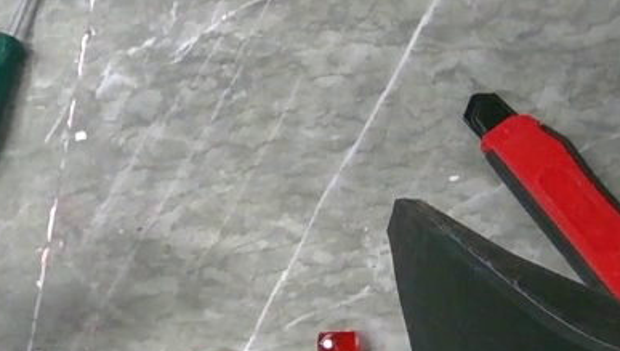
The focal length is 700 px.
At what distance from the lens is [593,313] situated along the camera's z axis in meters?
0.091

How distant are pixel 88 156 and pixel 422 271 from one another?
28.9cm

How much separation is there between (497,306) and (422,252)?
0.110 feet

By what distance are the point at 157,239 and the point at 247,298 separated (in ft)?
0.189

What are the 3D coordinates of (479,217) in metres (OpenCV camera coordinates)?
(0.078, 0.019, 0.343)

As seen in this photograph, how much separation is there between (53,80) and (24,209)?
0.252 ft

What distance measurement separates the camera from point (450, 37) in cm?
35.8

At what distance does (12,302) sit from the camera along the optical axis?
375 mm

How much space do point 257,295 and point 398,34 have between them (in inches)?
5.94

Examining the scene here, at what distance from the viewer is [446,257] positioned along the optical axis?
4.68 inches

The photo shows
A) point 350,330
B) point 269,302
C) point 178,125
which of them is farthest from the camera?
point 178,125

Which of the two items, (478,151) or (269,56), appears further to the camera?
(269,56)

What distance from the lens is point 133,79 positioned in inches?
15.08

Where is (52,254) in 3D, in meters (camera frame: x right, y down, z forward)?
(-0.144, 0.044, 0.375)

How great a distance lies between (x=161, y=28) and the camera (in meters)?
0.386

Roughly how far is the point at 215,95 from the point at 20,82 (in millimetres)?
124

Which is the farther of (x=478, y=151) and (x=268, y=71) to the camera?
(x=268, y=71)

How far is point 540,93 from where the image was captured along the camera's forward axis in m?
0.347

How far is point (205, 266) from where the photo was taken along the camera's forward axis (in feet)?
1.183

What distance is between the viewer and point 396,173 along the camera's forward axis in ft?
1.155

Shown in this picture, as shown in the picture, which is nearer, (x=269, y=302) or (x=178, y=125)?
(x=269, y=302)

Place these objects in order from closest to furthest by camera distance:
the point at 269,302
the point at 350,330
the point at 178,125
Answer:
the point at 350,330 < the point at 269,302 < the point at 178,125

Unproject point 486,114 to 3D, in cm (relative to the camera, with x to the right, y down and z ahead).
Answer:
(8.2, -2.9, 34.3)
